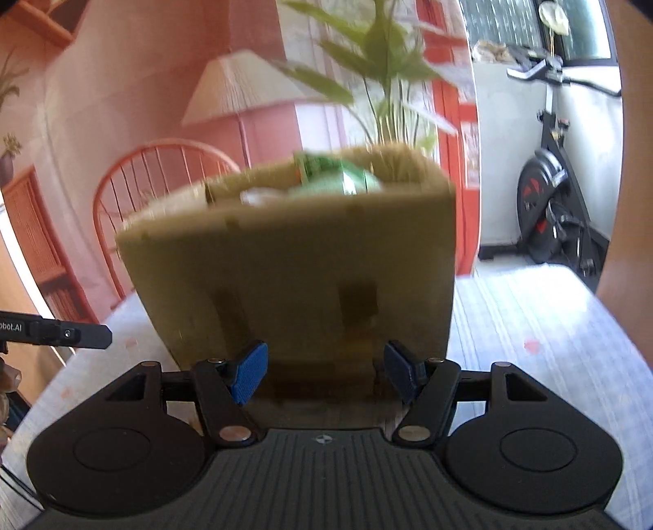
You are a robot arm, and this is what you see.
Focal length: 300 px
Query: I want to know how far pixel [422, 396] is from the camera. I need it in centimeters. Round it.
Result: 7 cm
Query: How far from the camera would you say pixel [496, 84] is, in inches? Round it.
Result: 44 in
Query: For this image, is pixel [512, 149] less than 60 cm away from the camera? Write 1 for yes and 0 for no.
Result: 0
